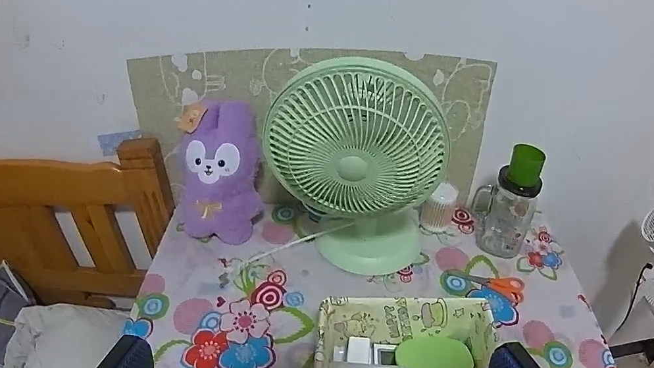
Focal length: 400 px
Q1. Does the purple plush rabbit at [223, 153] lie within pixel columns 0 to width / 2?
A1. yes

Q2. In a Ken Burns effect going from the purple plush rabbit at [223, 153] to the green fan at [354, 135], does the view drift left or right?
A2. right

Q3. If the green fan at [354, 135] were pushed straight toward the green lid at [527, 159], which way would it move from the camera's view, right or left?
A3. right

